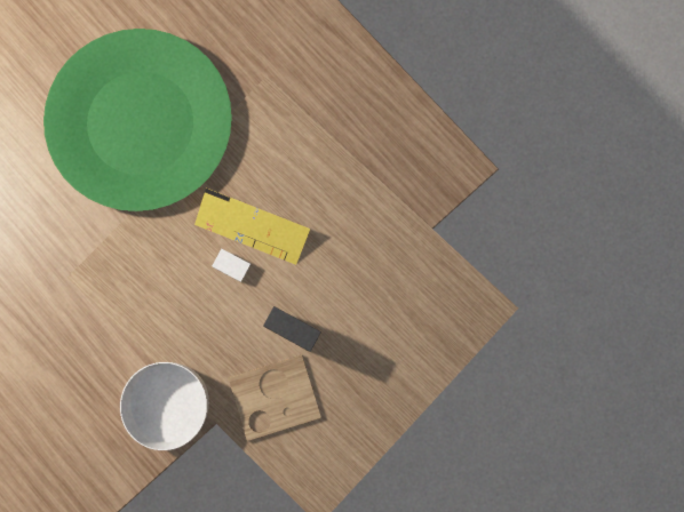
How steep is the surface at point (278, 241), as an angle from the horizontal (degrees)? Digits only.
28

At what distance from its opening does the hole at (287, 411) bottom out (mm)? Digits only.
3

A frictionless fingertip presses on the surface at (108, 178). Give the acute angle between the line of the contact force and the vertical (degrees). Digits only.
19

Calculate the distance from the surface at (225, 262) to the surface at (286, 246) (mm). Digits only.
88

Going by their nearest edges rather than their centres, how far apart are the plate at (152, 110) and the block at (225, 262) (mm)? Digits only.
88

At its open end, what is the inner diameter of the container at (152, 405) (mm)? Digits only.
111

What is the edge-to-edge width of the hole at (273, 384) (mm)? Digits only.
40

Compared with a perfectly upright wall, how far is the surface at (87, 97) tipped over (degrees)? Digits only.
74

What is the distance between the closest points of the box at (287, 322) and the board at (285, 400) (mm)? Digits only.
8

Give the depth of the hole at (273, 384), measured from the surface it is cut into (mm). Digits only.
4

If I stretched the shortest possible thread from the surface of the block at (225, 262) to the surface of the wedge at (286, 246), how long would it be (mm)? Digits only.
19

